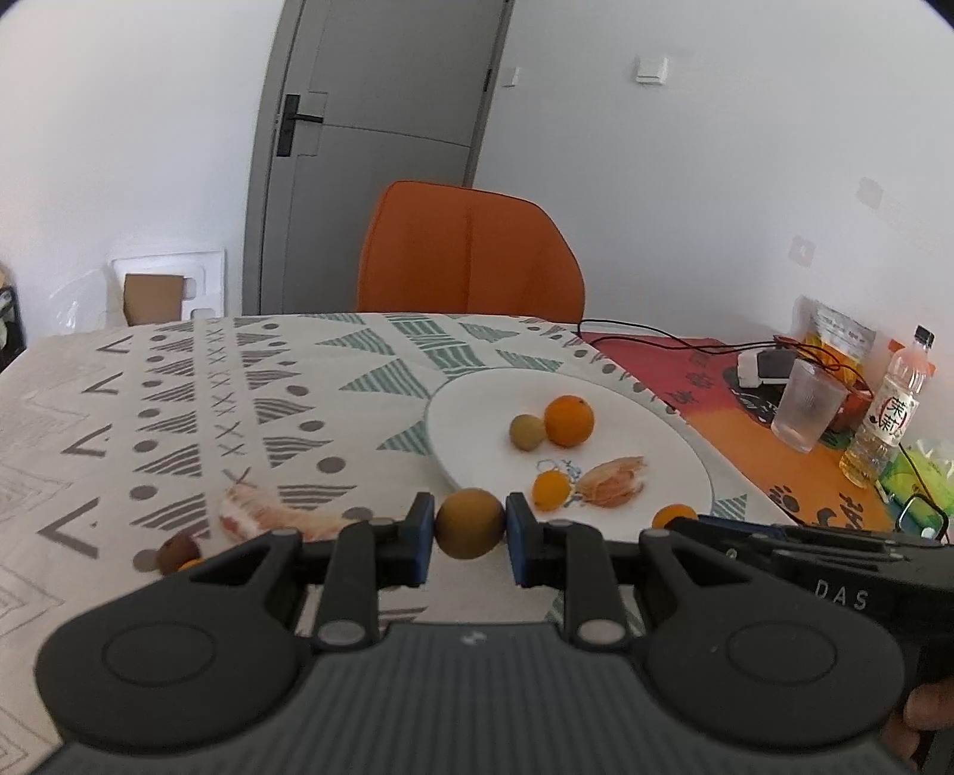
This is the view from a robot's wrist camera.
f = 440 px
[request] What's the minimum gripper opening that fits around the yellow fruit at pixel x=528, y=431? Roughly is fine.
[reply] 3 cm
[request] Which object has the greater depth, the white plate or the brown round fruit at pixel x=468, y=526?
[reply] the white plate
[request] Work out how far the yellow fruit at pixel x=528, y=431 is from the camera's viewpoint. Roughly is fine.
[reply] 32 cm
[request] Distance from the yellow fruit at pixel x=528, y=431 to the white plate at pixel x=471, y=412? Roughly is fine.
[reply] 4 cm
